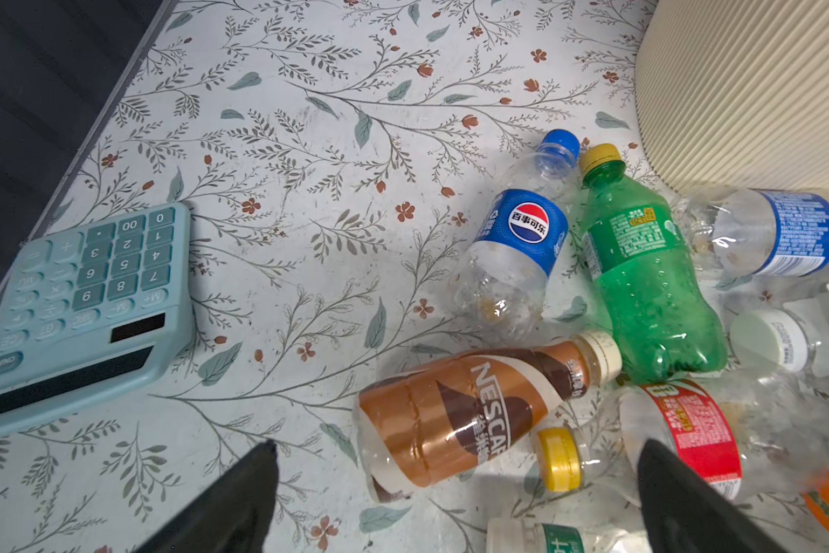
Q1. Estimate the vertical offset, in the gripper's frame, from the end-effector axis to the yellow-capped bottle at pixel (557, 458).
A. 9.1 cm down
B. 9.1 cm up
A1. A

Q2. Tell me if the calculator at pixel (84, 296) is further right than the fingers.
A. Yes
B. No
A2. B

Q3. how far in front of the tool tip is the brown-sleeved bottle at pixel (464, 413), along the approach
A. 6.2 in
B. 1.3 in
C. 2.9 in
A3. C

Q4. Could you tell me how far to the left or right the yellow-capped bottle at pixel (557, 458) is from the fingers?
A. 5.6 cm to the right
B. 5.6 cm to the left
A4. A

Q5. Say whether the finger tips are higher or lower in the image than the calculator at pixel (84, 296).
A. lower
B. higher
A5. A

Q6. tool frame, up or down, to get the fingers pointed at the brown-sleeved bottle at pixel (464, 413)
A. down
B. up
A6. A

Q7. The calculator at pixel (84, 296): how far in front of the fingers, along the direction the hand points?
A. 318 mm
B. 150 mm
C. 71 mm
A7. B

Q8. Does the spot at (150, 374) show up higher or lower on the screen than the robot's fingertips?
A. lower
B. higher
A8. B

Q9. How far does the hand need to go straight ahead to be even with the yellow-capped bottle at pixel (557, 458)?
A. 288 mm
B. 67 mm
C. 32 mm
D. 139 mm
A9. B

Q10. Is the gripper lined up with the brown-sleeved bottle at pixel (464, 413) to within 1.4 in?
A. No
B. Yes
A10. A

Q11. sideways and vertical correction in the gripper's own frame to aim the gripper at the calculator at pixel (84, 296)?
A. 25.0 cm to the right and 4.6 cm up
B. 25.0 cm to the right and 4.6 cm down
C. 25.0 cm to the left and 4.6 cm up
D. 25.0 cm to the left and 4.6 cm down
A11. D

